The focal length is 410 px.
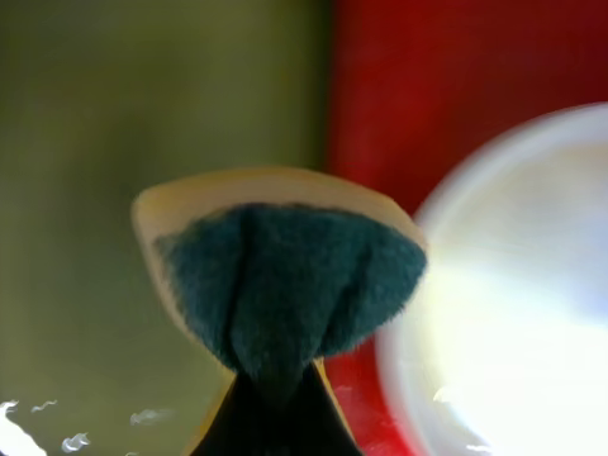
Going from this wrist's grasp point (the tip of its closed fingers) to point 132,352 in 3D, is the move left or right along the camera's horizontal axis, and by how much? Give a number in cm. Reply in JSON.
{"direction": "left", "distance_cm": 7.8}

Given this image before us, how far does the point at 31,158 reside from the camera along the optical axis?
0.618 ft

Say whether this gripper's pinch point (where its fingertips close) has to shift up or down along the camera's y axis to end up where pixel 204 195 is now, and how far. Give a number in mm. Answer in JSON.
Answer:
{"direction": "up", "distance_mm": 49}

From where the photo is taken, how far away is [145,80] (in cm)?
18.6

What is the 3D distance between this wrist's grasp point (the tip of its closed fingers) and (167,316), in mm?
117

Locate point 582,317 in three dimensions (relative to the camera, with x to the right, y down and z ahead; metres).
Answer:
(0.129, 0.042, 0.196)

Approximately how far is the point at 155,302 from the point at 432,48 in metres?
0.17

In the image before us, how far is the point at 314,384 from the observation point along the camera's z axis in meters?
0.08

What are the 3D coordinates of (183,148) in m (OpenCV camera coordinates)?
(-0.056, -0.037, 0.189)

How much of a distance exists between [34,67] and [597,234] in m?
0.27

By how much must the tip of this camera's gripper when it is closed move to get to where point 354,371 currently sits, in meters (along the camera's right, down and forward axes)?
(0.030, 0.035, 0.102)

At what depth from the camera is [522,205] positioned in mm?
191

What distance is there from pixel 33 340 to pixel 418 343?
0.19 meters

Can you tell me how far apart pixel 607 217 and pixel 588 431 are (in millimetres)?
102

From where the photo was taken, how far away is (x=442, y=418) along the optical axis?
0.20m

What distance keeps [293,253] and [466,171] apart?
12.3cm

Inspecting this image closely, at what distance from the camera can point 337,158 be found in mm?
189

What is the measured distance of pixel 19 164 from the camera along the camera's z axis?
7.42 inches

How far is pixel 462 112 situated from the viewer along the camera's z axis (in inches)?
7.40

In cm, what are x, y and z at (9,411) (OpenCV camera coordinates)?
(-14.9, 9.3, 19.8)

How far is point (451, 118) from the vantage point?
0.617 feet

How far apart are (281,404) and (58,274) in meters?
0.17
